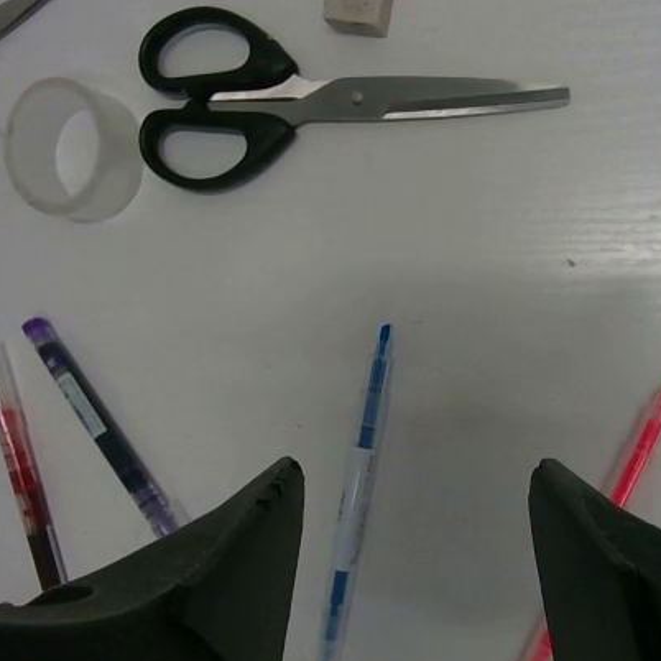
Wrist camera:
Q1. Which is closer to the hand's fingertips, the beige eraser or the tape roll?
(A) the tape roll (B) the beige eraser
A1. (B)

Q2. Camera view: the blue pen seen at column 362, row 456 left or right of the gripper?
(A) left (B) right
A2. (A)

Q3. What's the forward offset of the blue pen seen at column 362, row 456 from the fingertips along the tool axis?
(A) 2.1 inches (B) 1.4 inches
A3. (A)

